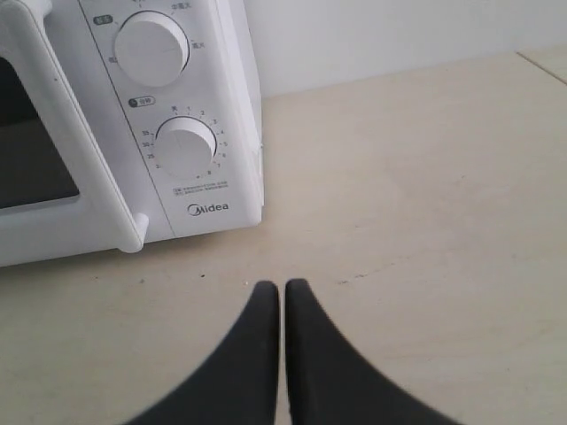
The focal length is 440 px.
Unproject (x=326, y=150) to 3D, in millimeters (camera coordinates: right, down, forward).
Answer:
(54, -54, 526)

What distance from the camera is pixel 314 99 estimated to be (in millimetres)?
649

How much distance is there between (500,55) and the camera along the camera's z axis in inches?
26.08

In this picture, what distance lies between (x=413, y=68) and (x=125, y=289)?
1.692 feet

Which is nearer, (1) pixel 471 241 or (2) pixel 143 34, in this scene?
(2) pixel 143 34

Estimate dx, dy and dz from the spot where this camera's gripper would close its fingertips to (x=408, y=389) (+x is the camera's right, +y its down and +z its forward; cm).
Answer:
(8.0, 9.0, 15.5)

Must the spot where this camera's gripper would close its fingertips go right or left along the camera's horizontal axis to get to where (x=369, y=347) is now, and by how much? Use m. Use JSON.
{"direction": "right", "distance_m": 0.061}

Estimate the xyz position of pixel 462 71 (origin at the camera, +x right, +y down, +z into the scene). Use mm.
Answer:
(263, -180, 640)

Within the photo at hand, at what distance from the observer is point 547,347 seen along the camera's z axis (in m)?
0.28

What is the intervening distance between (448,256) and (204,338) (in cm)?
20.5

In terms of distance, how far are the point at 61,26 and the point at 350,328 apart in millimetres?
285

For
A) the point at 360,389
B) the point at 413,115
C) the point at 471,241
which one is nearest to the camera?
the point at 360,389

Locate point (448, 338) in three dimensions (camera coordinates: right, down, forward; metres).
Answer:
(0.113, 0.098, 0.298)

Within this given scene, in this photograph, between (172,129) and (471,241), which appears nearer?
(172,129)

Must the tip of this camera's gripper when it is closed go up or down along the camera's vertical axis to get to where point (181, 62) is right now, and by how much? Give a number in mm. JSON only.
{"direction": "up", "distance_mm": 119}

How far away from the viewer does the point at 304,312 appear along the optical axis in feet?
0.31

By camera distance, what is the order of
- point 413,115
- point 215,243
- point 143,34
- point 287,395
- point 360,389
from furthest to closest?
point 413,115, point 215,243, point 143,34, point 287,395, point 360,389

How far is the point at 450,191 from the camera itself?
0.42m

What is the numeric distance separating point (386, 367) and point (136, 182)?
0.781ft

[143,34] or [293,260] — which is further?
[293,260]

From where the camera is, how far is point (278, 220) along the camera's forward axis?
1.415 feet

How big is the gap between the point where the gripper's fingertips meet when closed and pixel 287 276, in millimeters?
252

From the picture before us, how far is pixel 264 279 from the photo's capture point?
1.241 ft

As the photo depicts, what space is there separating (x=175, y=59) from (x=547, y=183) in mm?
348

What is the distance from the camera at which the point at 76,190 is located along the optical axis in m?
0.38

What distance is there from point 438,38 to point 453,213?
1.147 feet

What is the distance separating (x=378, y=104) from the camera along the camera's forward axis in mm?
603
